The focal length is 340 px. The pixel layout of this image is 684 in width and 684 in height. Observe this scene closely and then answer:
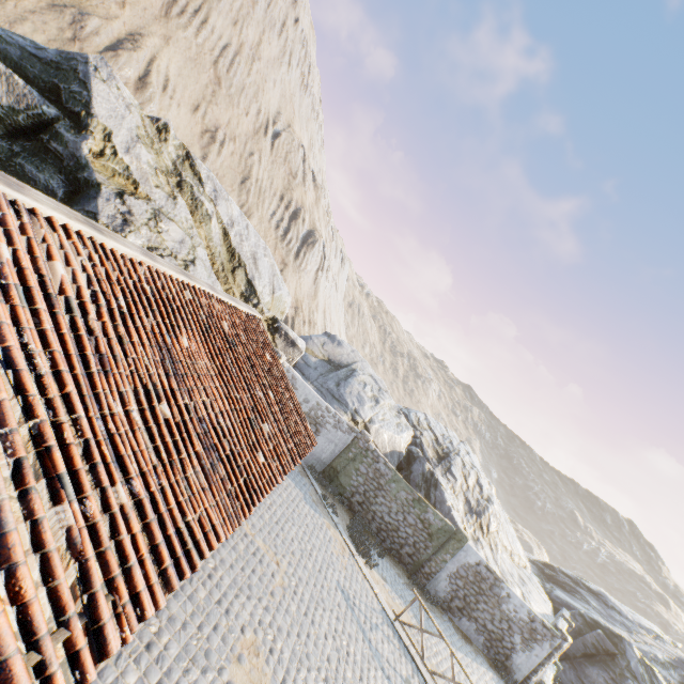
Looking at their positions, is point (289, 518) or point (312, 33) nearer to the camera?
point (289, 518)

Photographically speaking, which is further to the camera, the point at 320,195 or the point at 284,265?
the point at 320,195

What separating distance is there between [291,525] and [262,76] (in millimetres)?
55228

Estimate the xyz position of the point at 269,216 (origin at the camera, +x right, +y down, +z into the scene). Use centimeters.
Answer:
(-849, -1478, 4025)

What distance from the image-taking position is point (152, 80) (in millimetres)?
28172

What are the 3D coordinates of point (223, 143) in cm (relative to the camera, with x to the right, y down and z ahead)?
(-1238, -2078, 3584)

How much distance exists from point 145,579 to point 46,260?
3.29m

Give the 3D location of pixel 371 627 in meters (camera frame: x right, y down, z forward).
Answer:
(0.91, 8.84, 10.58)

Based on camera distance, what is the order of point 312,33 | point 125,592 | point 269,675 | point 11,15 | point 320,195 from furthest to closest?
point 312,33 → point 320,195 → point 11,15 → point 269,675 → point 125,592

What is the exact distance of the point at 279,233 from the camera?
40.5 meters

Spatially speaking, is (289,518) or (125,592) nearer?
(125,592)

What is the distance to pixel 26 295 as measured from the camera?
3.13m

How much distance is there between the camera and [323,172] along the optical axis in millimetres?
72062

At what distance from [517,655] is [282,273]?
115ft

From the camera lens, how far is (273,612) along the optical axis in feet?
26.6

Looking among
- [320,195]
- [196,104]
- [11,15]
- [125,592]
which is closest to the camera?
[125,592]

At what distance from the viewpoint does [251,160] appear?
131ft

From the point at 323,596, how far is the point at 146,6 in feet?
151

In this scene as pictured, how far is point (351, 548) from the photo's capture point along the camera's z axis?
13.6 m

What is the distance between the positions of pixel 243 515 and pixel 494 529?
24.6m

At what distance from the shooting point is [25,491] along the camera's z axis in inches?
94.6

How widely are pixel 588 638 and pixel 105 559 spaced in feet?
101

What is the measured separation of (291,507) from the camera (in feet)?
41.7
